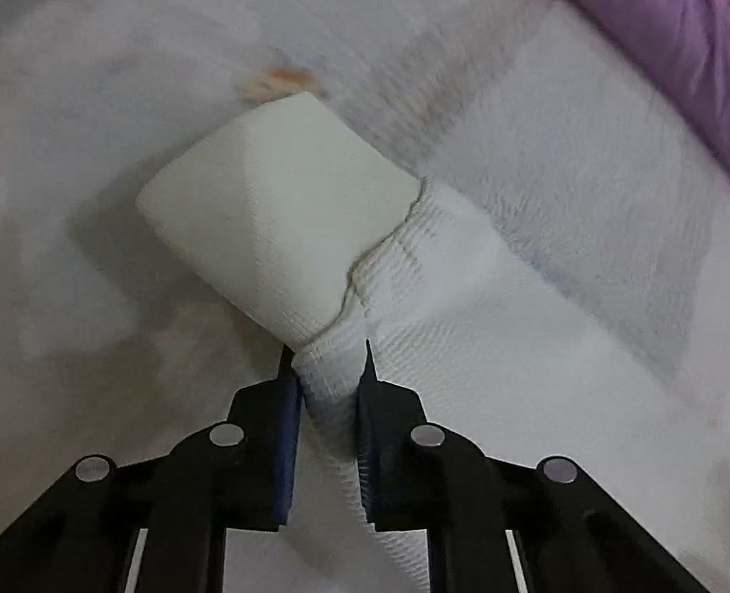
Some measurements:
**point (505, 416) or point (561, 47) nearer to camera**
point (505, 416)

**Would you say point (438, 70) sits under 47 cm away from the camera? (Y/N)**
Y

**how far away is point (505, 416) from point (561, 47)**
27.1 cm

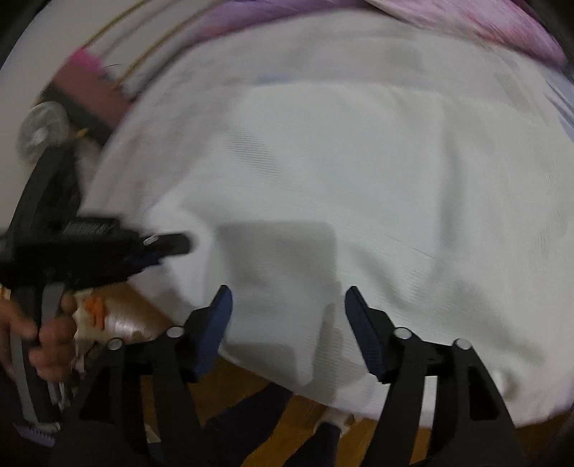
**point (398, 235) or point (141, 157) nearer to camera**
point (398, 235)

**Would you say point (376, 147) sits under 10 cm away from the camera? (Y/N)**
N

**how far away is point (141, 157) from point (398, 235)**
55.3 cm

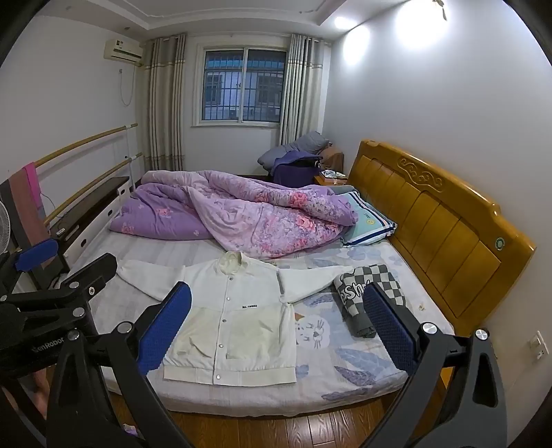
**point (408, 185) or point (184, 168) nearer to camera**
point (408, 185)

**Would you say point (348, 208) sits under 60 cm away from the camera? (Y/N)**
N

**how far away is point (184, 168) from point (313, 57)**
276.6 cm

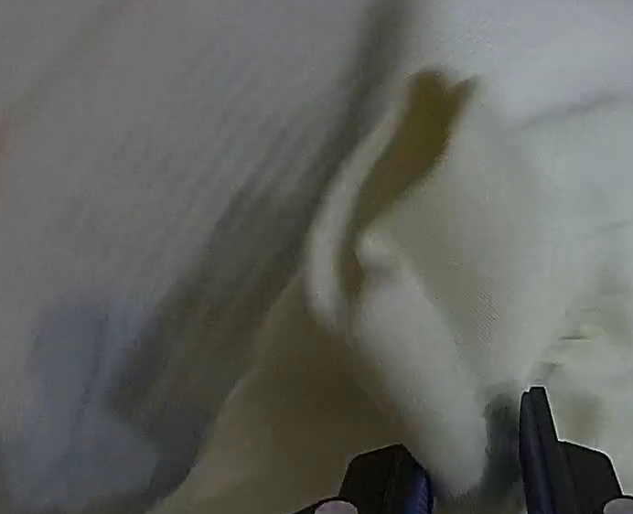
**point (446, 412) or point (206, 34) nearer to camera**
point (446, 412)

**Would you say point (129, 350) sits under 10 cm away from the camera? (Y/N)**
N

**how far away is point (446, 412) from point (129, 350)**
11.2 cm

